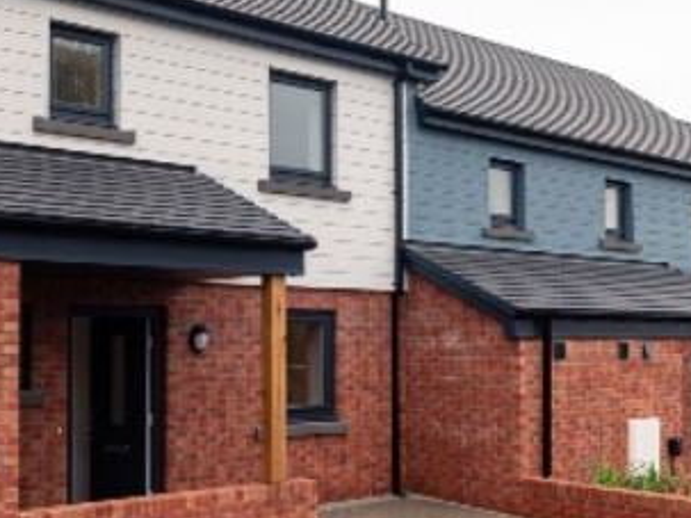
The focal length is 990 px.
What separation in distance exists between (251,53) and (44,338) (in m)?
4.57

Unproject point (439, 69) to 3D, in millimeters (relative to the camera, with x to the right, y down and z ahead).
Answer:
(1356, -2734, 14538)

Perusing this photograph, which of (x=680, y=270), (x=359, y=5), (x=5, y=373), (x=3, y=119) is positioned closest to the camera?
(x=5, y=373)

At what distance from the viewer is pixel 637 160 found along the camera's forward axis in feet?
59.1

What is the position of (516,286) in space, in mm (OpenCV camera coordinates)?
(2349, 382, 13579)

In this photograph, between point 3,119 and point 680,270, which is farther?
point 680,270

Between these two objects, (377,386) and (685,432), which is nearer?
(377,386)

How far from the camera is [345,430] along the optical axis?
1311cm

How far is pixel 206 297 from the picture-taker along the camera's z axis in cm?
1187

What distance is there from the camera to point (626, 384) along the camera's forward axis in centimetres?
1395

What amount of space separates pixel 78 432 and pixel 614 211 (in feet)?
35.8

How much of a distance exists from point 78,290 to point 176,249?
6.68 ft

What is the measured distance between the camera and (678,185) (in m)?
19.1

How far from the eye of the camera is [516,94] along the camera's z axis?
17731 millimetres

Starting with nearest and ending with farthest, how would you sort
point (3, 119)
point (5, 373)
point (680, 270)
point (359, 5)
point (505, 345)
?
point (5, 373) < point (3, 119) < point (505, 345) < point (359, 5) < point (680, 270)

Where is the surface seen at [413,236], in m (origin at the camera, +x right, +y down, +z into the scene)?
(0.99, -0.32, 14.30)

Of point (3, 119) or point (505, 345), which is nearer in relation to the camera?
point (3, 119)

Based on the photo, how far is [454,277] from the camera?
1330 centimetres

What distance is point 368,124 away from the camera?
1389cm

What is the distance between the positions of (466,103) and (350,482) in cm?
628

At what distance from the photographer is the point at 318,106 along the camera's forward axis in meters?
13.6

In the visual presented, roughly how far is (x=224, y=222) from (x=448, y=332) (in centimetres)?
453

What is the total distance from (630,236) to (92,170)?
1089cm
